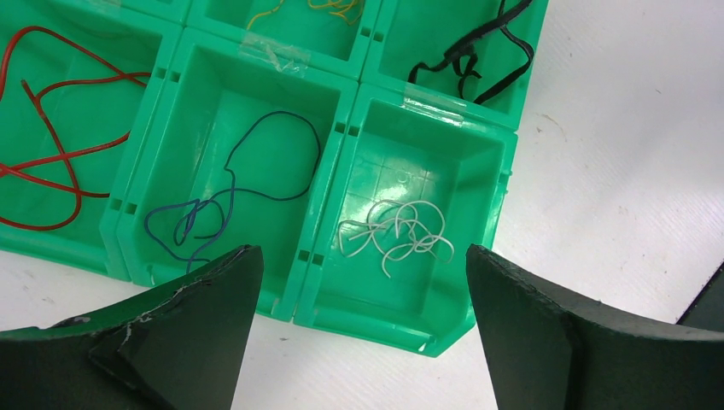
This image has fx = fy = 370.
> Find the depth of the green tray at pixel x=418, y=154. [centimeters]
33.5
> Which way should the end effector shift to line up with the green tray at pixel x=418, y=154, left or right?
right
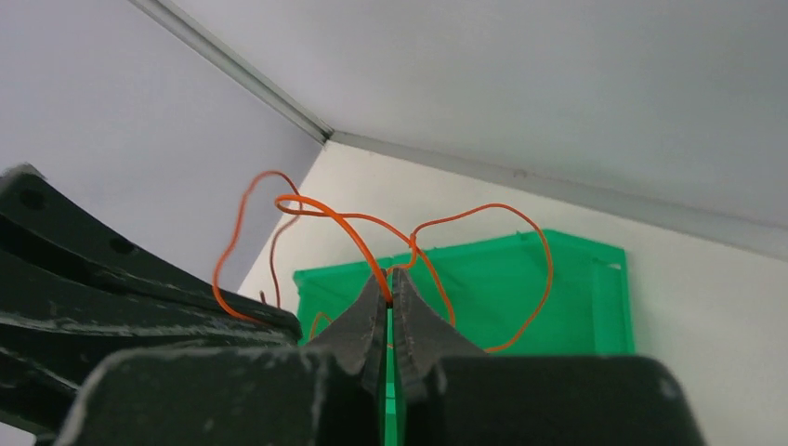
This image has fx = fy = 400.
> Find the depth of the green tray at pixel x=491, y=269. [centimeters]
33.4
> Which way should the end effector shift to line up with the green tray, left or right?
right
